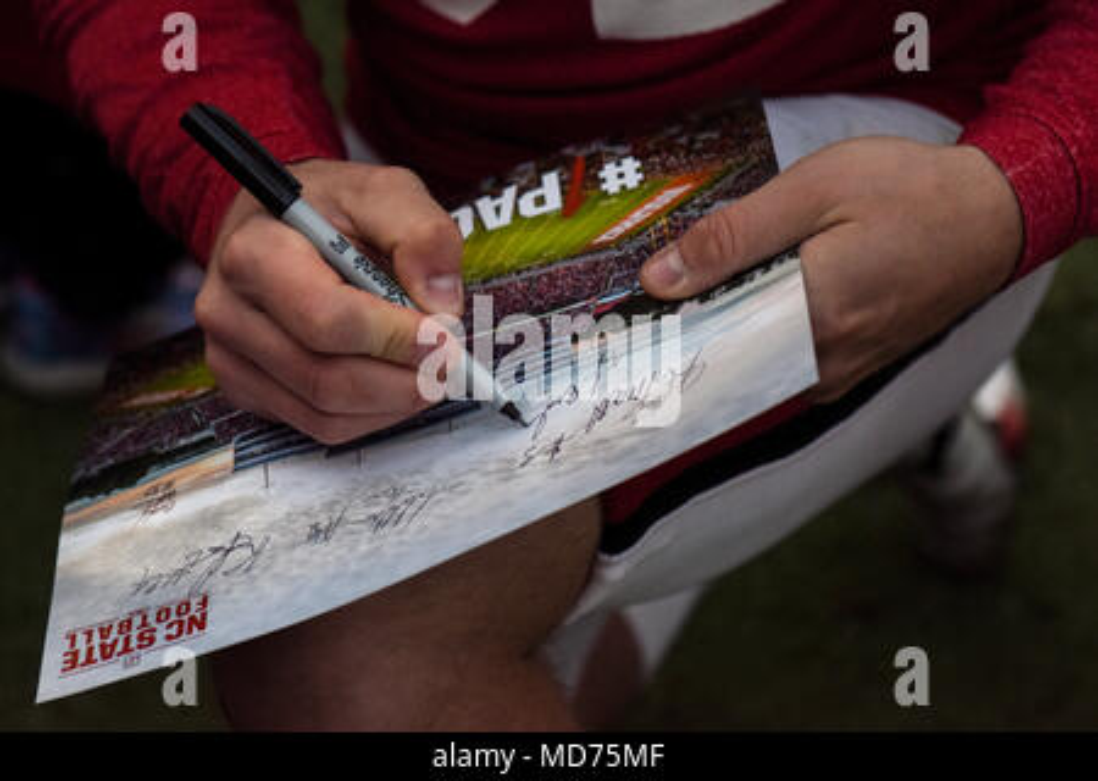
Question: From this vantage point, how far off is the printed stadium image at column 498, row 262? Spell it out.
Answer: Twenty-one inches

